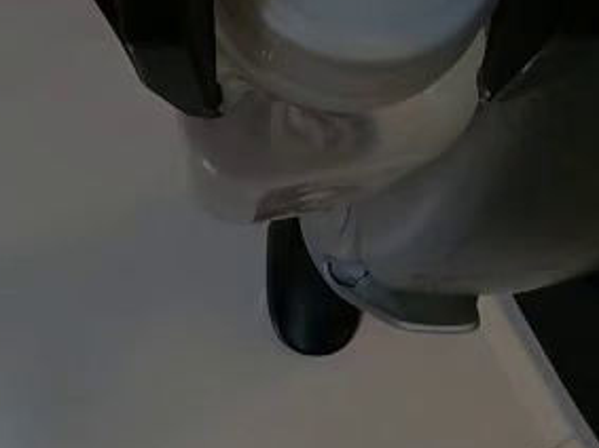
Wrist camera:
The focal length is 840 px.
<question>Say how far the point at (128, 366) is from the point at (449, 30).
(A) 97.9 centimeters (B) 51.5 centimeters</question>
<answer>(B)</answer>
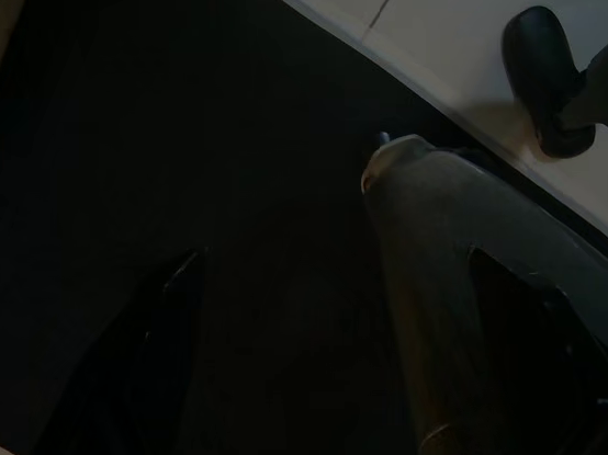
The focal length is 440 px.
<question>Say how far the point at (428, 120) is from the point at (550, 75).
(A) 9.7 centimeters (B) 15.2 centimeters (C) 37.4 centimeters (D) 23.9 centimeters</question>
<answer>(B)</answer>
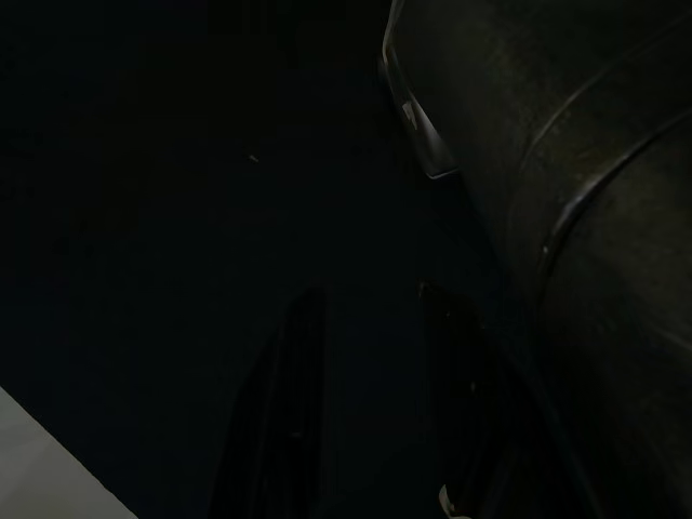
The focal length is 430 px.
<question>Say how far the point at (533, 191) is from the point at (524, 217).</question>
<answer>0.6 centimeters</answer>
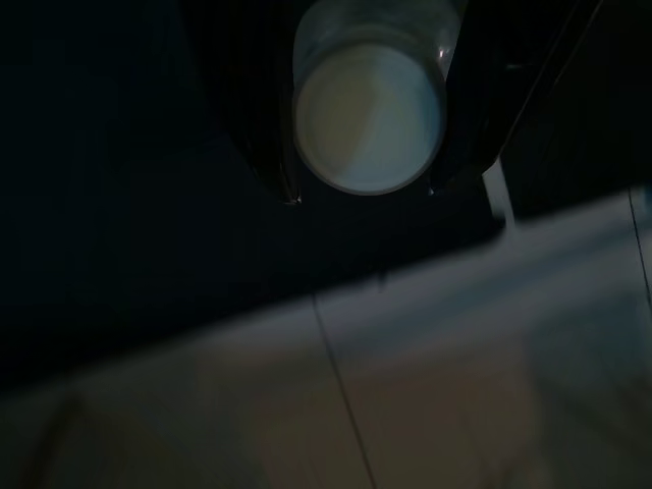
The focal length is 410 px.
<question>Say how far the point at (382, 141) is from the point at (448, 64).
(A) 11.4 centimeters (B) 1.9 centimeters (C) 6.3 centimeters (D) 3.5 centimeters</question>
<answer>(B)</answer>
